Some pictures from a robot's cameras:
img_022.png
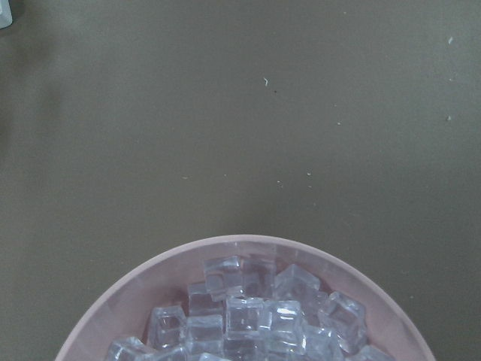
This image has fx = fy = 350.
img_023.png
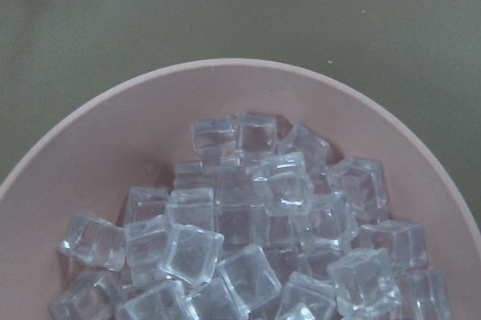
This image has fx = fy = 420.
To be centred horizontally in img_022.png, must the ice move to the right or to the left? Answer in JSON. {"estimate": "left"}
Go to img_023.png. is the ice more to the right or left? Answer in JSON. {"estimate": "left"}
